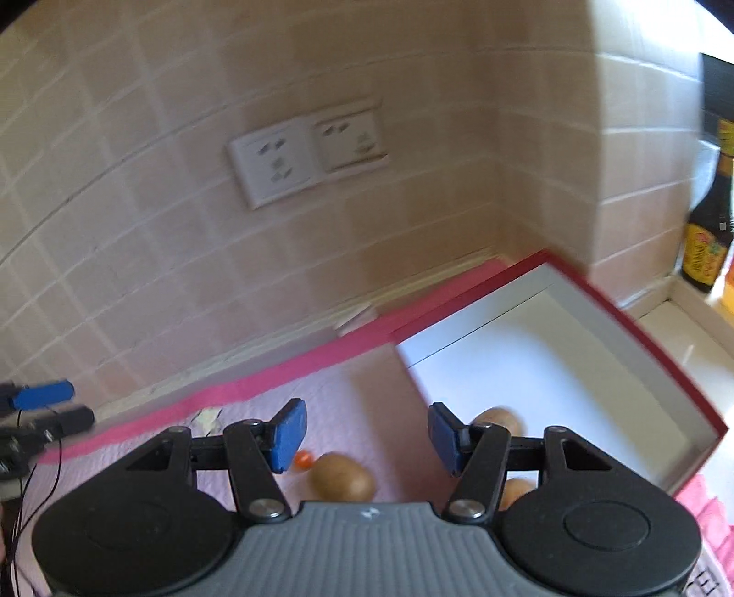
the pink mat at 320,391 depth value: 0.422 meters.
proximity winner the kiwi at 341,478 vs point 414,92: The kiwi at 341,478.
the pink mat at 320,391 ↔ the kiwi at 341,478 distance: 0.150 meters.
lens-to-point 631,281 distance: 0.359 meters.
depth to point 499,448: 0.078 meters.
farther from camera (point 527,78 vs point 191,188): Point 191,188.
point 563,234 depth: 0.346 meters.
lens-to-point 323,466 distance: 0.301 meters.
